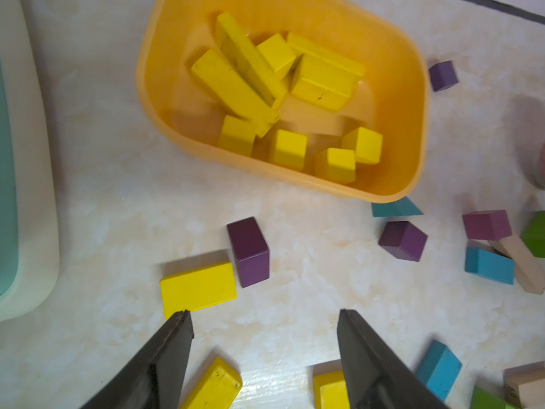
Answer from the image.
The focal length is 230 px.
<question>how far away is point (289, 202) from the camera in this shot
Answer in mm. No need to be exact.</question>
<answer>approximately 240 mm</answer>
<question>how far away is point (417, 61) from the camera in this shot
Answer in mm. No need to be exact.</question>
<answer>approximately 226 mm</answer>
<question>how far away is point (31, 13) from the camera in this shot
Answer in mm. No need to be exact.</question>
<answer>approximately 185 mm</answer>
